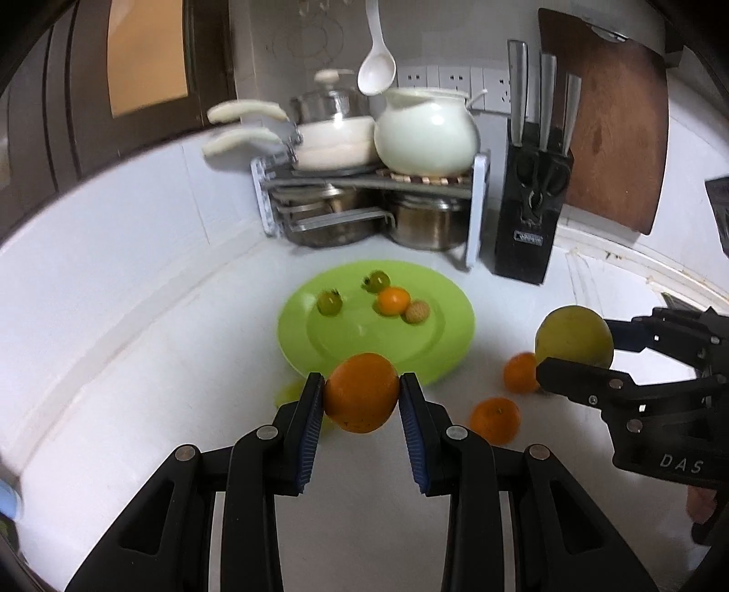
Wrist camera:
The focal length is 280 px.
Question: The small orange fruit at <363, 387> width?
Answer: About 2.9 cm across.

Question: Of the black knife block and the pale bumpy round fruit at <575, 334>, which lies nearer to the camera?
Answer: The pale bumpy round fruit sits closer.

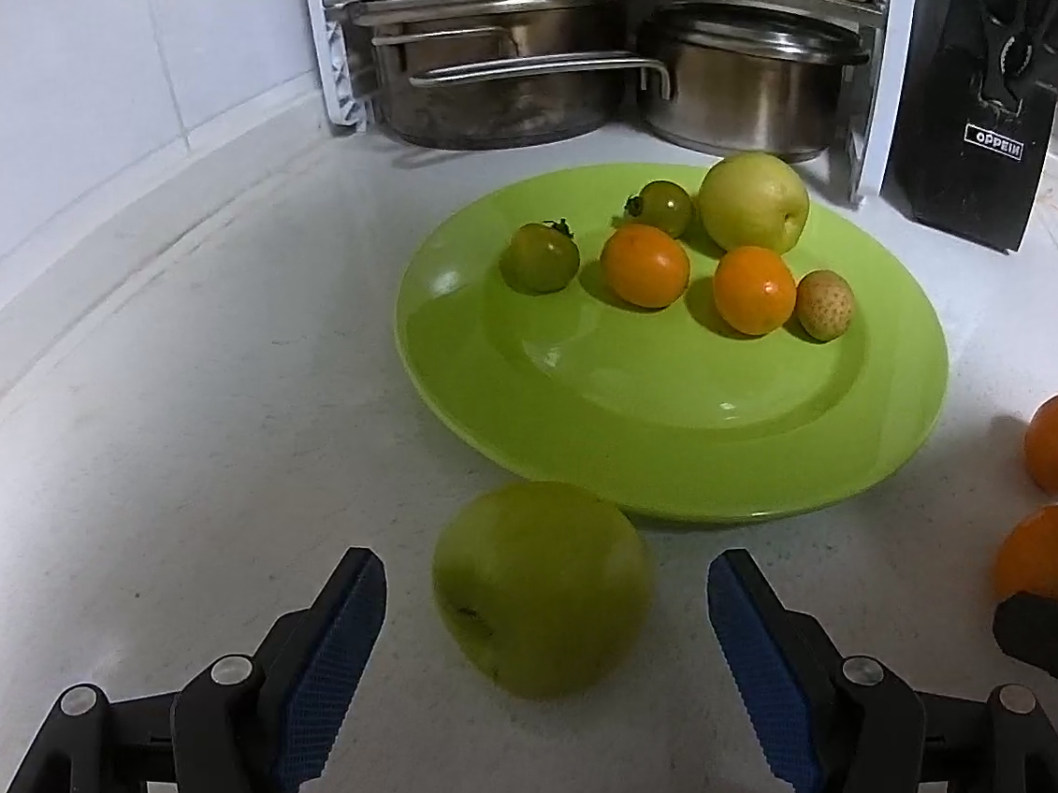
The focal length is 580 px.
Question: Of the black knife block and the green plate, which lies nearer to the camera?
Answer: The green plate sits closer.

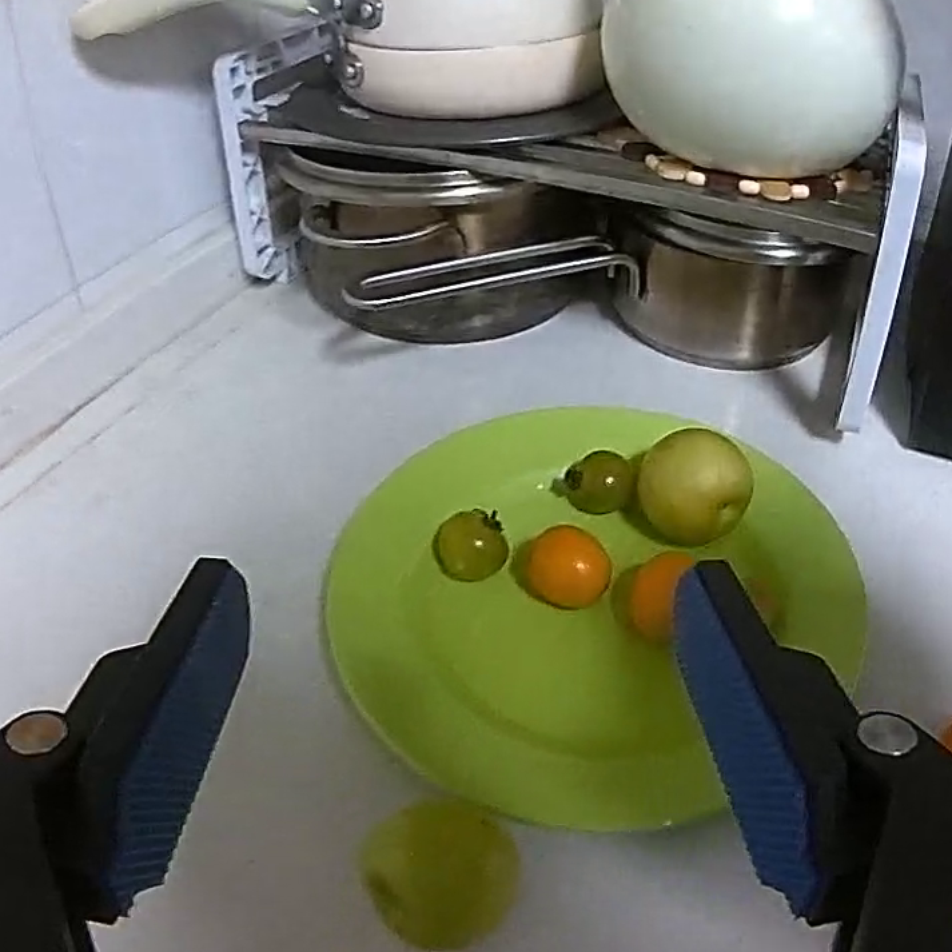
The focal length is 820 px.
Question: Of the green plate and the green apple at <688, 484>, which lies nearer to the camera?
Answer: The green plate sits closer.

